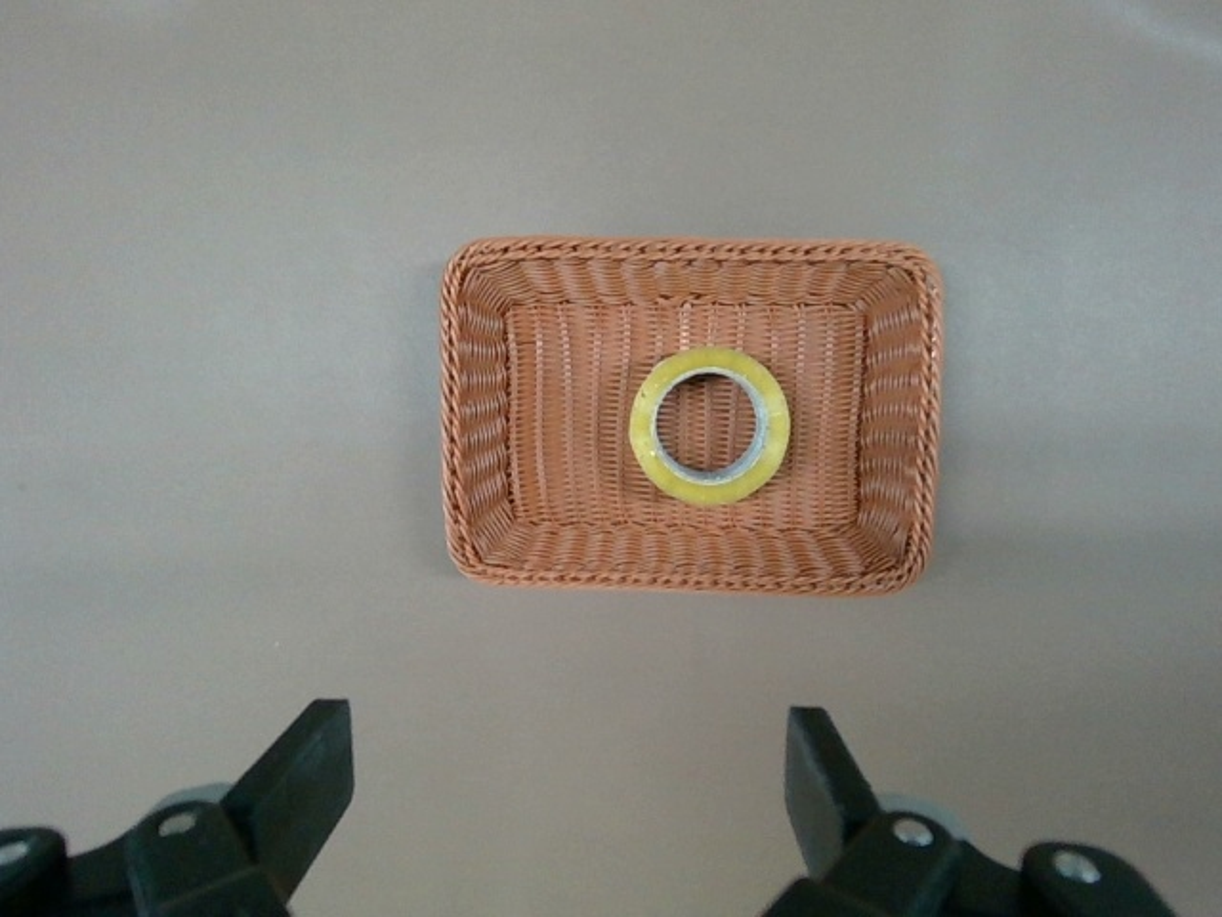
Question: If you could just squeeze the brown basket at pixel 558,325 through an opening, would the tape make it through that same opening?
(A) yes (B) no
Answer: (A) yes

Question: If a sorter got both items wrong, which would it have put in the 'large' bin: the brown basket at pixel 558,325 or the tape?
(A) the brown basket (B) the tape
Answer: (B) the tape

